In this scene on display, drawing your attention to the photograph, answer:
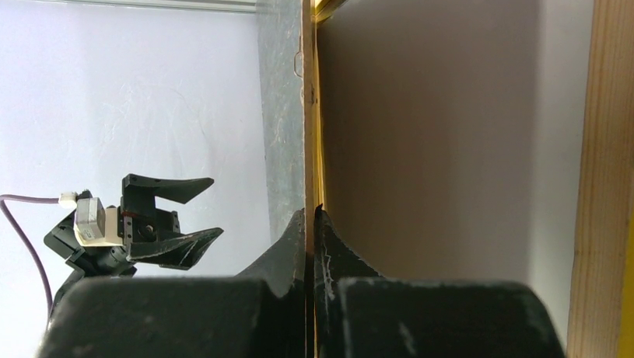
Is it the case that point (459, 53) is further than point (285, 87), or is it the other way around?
point (285, 87)

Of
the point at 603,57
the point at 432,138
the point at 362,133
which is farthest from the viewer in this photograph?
the point at 362,133

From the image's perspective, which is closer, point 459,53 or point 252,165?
point 459,53

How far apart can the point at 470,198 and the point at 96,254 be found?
0.534m

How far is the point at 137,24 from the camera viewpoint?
78.9cm

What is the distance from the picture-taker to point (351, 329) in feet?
0.103

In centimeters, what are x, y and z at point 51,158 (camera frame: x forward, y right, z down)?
(76.9, -61.5, -4.9)

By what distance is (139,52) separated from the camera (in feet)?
2.616

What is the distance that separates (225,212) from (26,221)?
1.475 feet

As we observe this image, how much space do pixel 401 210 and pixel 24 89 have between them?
891mm

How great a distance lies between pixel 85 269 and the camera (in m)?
0.501

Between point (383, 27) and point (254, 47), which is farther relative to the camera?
point (254, 47)

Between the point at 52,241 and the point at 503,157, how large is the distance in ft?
1.936

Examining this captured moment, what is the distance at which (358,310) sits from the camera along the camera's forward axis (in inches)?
1.27

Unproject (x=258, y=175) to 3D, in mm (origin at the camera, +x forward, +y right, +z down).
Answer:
(921, -159, -11)

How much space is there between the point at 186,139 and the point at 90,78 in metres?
0.249

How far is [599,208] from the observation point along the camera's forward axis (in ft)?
0.390

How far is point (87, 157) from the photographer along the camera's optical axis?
79.1cm

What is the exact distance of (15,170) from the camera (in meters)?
0.750

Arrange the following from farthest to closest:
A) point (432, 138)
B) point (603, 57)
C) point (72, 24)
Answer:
point (72, 24)
point (432, 138)
point (603, 57)

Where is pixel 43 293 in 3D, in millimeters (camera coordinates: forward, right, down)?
(797, -658, 275)

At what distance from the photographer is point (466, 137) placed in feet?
0.611

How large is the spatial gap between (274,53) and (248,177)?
37.5 cm
